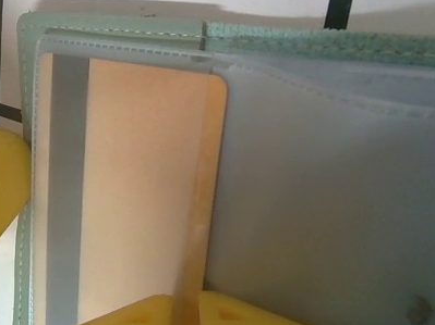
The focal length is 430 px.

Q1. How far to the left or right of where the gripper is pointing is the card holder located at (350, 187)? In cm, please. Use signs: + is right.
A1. +2.7

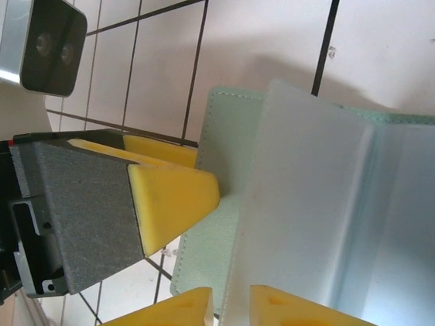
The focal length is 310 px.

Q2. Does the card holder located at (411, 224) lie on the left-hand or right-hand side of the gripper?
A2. right

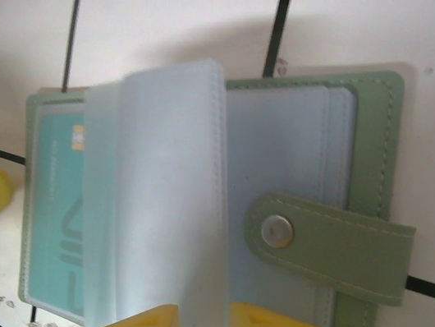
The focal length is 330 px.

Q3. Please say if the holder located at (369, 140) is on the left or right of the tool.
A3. right

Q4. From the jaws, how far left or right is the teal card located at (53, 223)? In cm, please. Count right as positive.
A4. -6.7

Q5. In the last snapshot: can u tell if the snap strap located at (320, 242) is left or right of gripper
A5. right

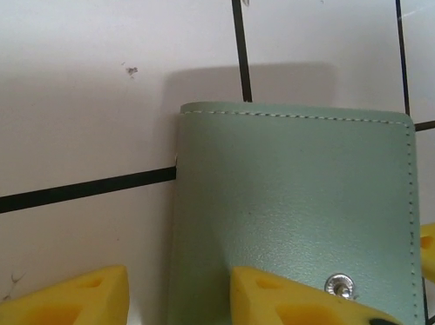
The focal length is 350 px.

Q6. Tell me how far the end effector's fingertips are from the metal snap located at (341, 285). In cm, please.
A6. 4.7

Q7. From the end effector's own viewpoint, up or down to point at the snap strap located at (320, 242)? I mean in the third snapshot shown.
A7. up

